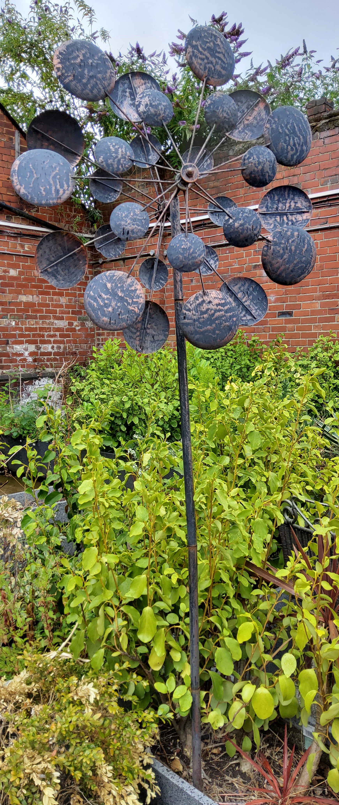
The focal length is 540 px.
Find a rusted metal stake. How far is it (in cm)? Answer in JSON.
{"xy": [190, 509], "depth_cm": 165.1}
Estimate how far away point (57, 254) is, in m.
1.454
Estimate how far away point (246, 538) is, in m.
1.783
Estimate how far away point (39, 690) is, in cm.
181.2
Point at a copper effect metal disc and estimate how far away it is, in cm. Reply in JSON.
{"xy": [42, 178], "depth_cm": 128.7}
